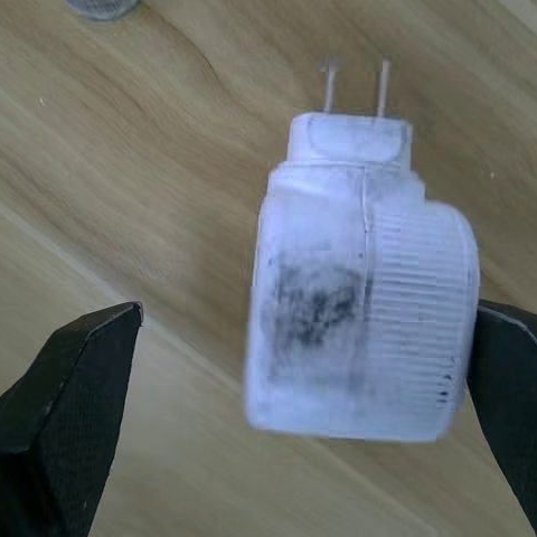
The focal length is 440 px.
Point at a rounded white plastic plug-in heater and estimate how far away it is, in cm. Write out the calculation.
Position in the image: (351, 324)
Opposite edges: (257, 241), (478, 258)
Span in the image = sqrt((478 - 257)^2 + (258 - 241)^2) = 222 px
Physical span ≈ 4.6 cm
Distance from the camera = focal length * physical span / span in the image = 440 * 4.6 / 222 = 9.1 cm
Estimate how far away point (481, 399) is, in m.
0.088
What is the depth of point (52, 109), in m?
0.132
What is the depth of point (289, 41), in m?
0.126
